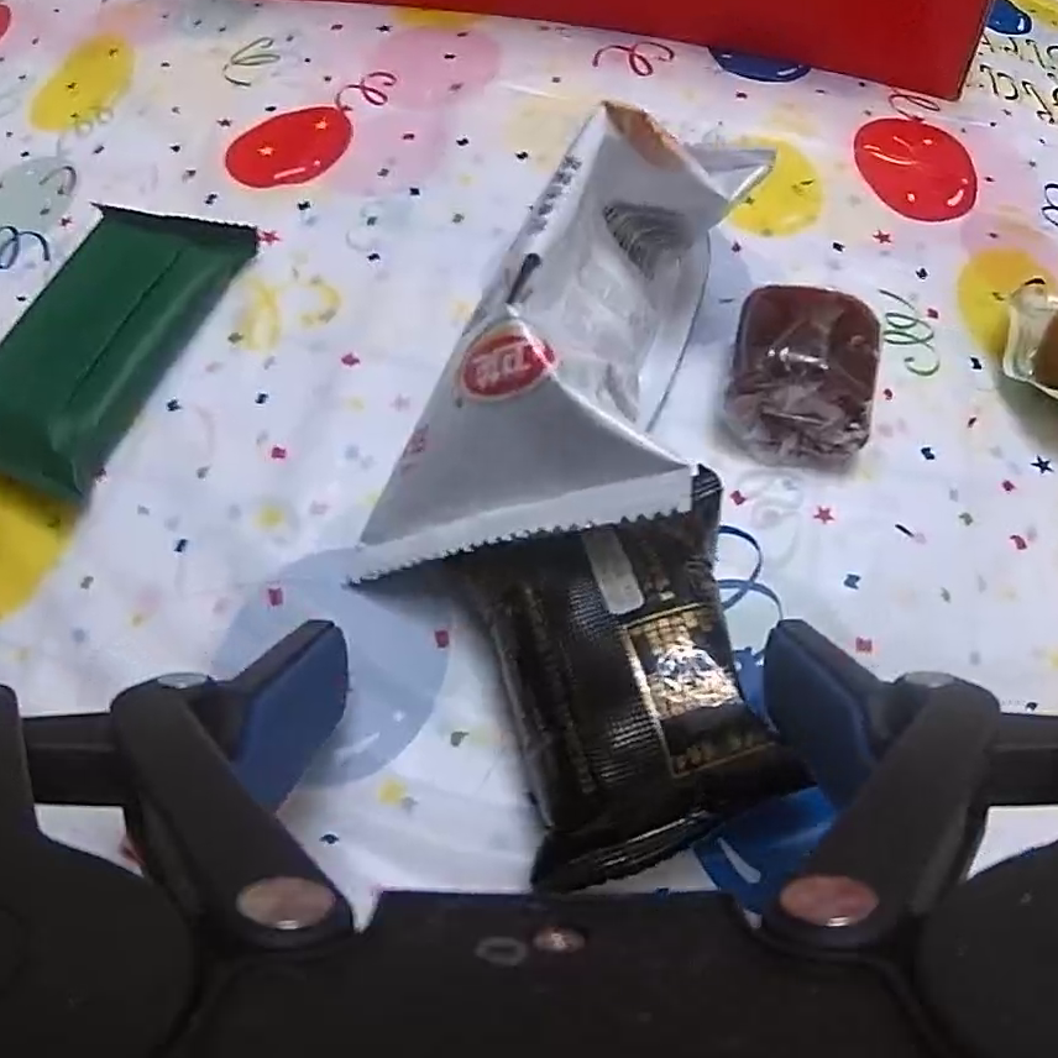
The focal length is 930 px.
Q: With the gripper at the image centre, which of its sides is less likely to bump the dark red sweet, left or right?
A: left
Q: In image coordinates where x increases rightward, what sign, negative or positive, does the horizontal displacement from the black packet at x=644, y=680 to the dark red sweet have?
A: positive
